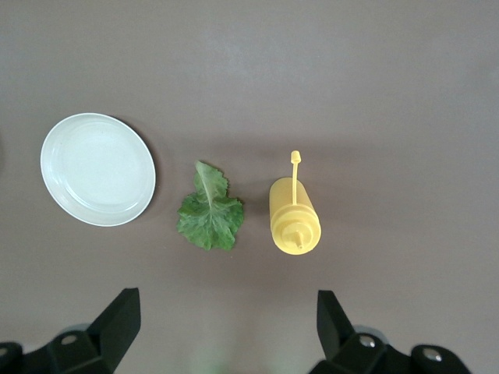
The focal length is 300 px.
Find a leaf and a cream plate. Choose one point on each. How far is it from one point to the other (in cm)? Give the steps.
Leaf: pixel (210, 221), depth ~ 53.7 cm
Cream plate: pixel (97, 165), depth ~ 52.8 cm
Offset in the image plane ~ 22.2 cm
Depth offset = 53.7 - 52.8 = 0.9 cm
Distance = sqrt(offset in the image plane**2 + depth offset**2) = sqrt(22.2**2 + 0.9**2) = 22.2 cm
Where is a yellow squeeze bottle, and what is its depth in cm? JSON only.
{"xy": [295, 225], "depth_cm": 36.9}
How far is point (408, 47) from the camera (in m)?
0.46
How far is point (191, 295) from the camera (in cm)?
60.4
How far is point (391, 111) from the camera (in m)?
0.49
